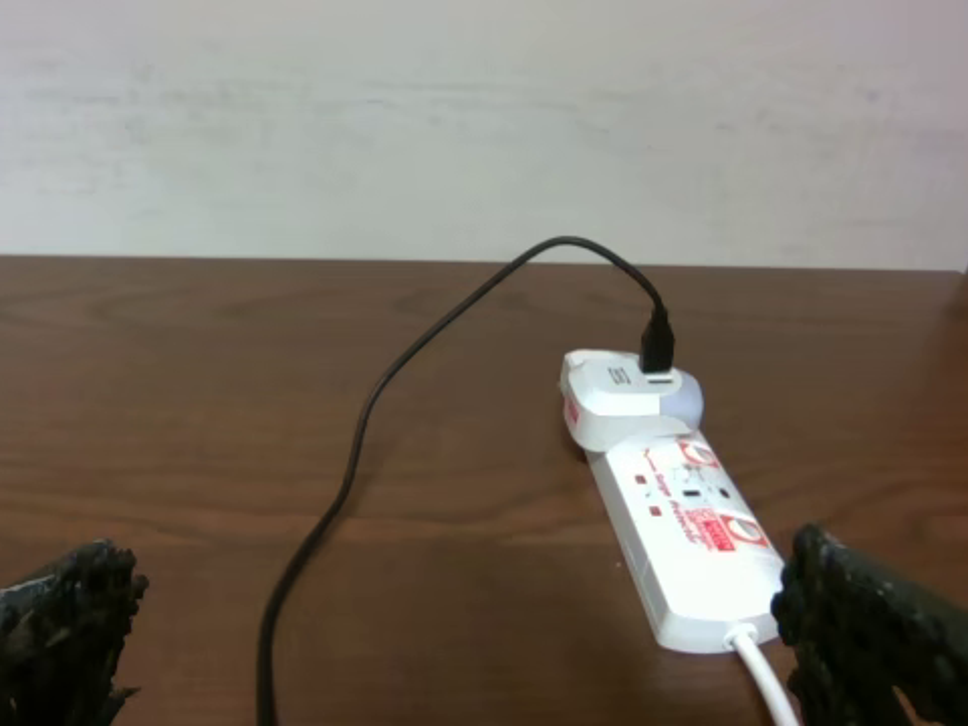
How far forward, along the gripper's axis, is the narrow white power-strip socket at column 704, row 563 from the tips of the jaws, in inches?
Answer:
5.8
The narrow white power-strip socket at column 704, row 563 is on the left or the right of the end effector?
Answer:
right
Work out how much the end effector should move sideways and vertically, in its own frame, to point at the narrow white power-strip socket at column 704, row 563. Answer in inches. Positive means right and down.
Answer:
4.4, 4.9
